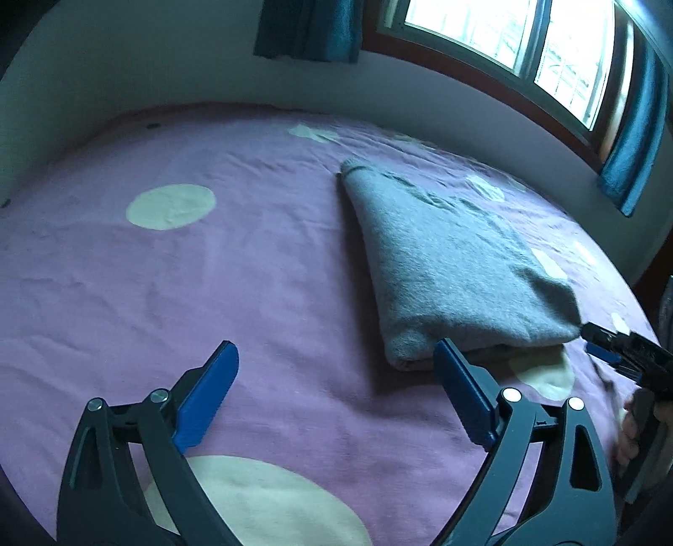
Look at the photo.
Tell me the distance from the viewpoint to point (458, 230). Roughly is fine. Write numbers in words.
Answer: Twenty-four centimetres.
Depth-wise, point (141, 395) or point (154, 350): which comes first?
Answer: Point (141, 395).
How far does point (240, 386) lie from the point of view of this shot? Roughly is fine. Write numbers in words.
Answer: Thirteen centimetres.
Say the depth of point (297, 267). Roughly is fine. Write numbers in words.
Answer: Twenty centimetres.
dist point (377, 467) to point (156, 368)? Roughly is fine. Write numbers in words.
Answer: Thirteen centimetres.
